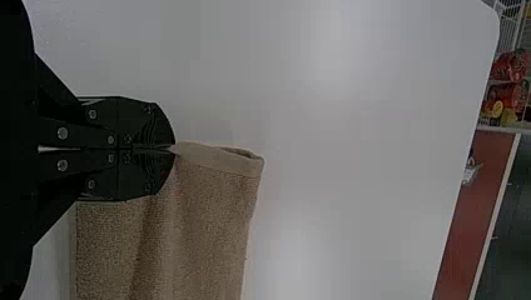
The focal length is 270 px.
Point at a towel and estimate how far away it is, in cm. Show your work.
Pixel: (159, 248)
Edges: (73, 221), (249, 221)
Size in pixels = 249 − 73 = 176 px
Actual size ≈ 14.2 cm
Distance from the camera = focal length × actual size ÷ size in pixels = 270 × 14.2 ÷ 176 = 21.8 cm
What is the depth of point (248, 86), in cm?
25.8
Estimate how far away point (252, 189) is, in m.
0.24
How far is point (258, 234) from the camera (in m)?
0.29
